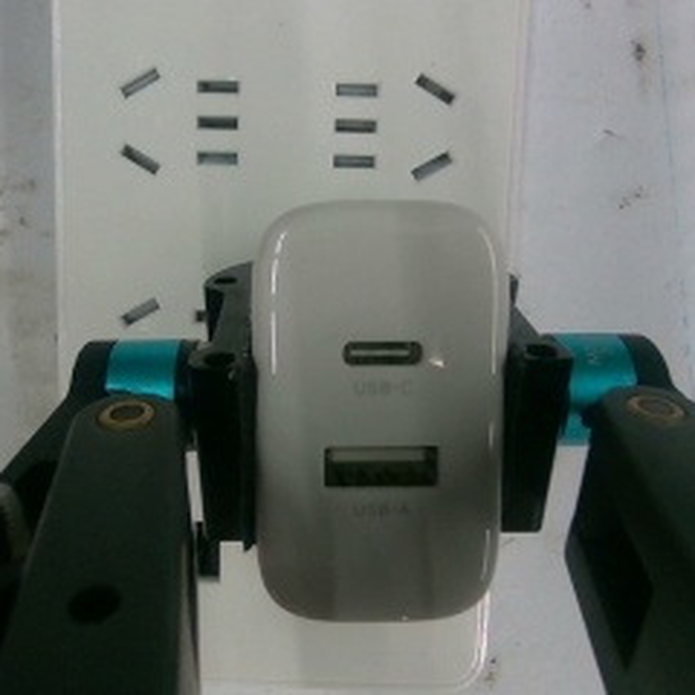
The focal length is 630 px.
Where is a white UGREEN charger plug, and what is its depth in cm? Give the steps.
Location: (377, 273)
Opposite edges: (380, 204), (380, 618)
Span in the image = 618 - 204 = 414 px
True span: about 6.0 cm
Distance from the camera = focal length * true span / span in the image = 630 * 6.0 / 414 = 9.1 cm
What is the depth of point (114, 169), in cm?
11.7
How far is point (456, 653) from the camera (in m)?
0.13
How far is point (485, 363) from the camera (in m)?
0.09
